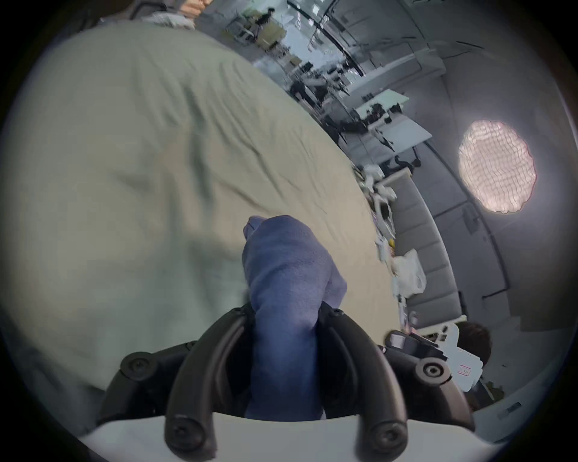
Distance from camera to the surface at (x=304, y=124): does it exceed 0.5 metres?
Answer: Yes.
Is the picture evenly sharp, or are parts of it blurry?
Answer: It isn't evenly sharp, as the pale surface looks soft and blurry.
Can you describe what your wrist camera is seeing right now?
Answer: A bunched piece of bluish-purple fabric is between my black gripper fingers, in front of a broad, pale, wrinkled sheet-like surface. Beyond it is a cluttered indoor workspace with desks and equipment. A round, glowing light with a mesh-like pattern is on the right.
the depth at the surface at (x=411, y=201) in meters? Number only.
Answer: 1.032
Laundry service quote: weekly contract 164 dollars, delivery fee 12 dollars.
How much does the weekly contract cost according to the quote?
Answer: The weekly contract costs 164 dollars.
What distance separates the surface at (x=243, y=165) from the camera in meters? Number only.
Answer: 0.262
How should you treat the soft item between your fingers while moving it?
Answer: I should keep a steady, gentle grip and move slowly so it doesn't slip out or snag.
